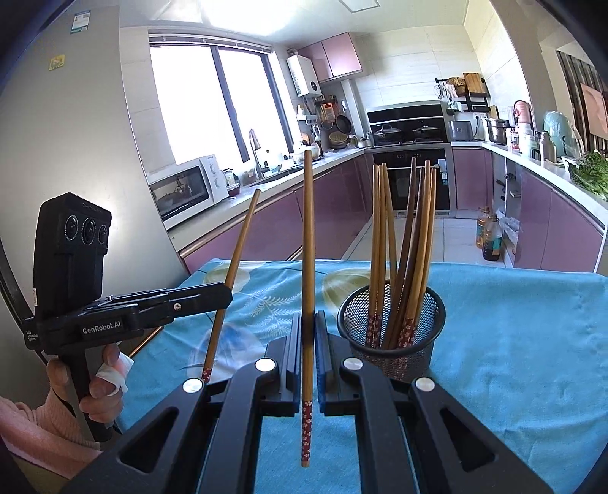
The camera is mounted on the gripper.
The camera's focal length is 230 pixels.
- the depth at point [261, 72] in meters? Round it.
= 1.83
- What depth would a depth sensor at the camera report for point [167, 117] in meters? Round it.
= 1.11
- Estimate the distance that separates point [215, 412] and point [167, 117]. Measure in meters. Round it.
= 1.71
- So how far is point [460, 398] from point [381, 203] in meters? Round it.
= 0.21
- Roughly how far is point [261, 72] from point [186, 370] in the actual scene in meters? Round it.
= 2.69
- Please compare point [215, 412] and point [381, 203] and say which is nearer to the camera.
= point [215, 412]
